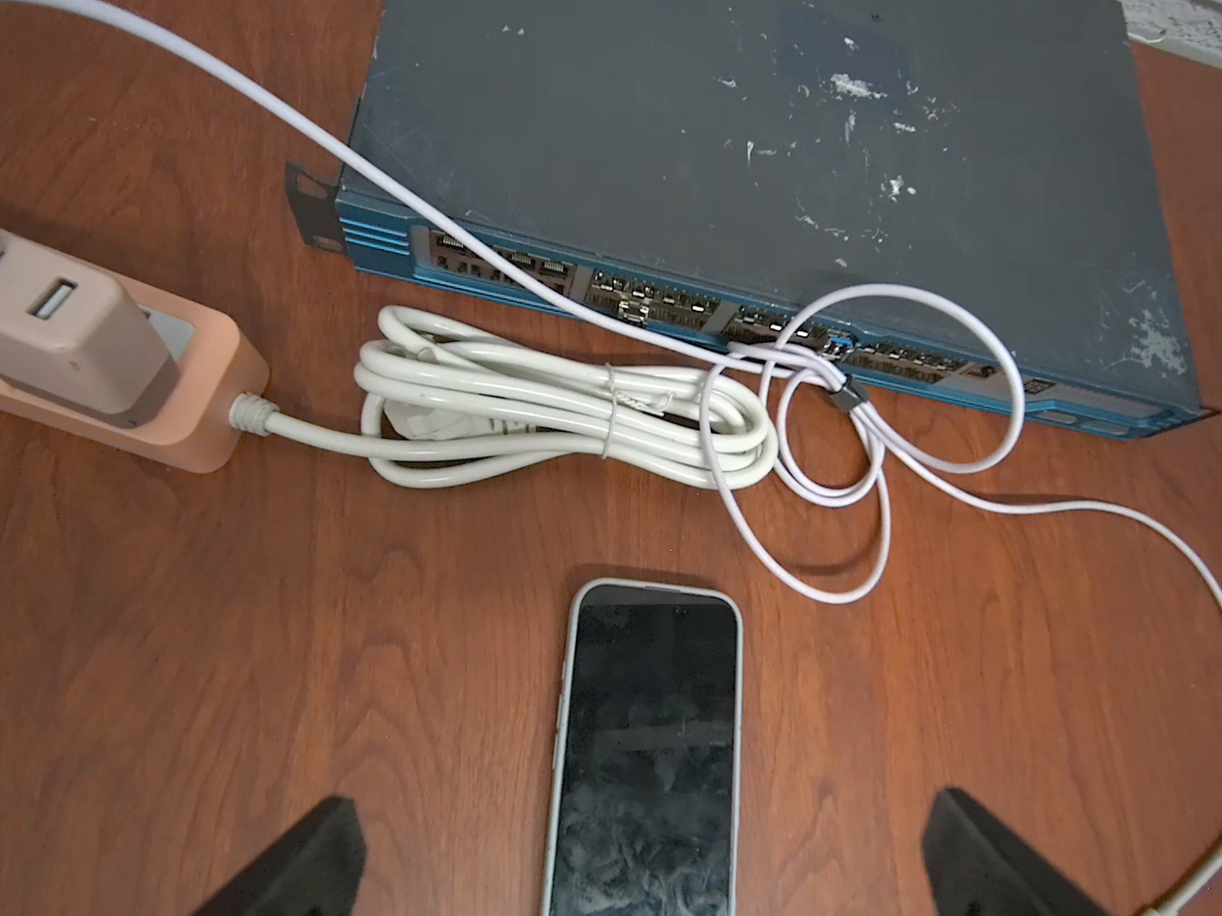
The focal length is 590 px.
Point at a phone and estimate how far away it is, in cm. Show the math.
Location: (636, 912)
Endpoints: (555, 782), (737, 794)
Size in pixels = √((737 - 555)² + (794 - 782)²) = 182 px
Actual size ≈ 7.2 cm
Depth = focal length × actual size / size in pixels = 590 × 7.2 / 182 = 23.3 cm
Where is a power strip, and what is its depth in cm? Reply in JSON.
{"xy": [225, 358], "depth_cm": 20.2}
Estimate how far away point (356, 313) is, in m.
0.250
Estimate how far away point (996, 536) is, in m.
0.313
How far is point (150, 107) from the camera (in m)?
0.248
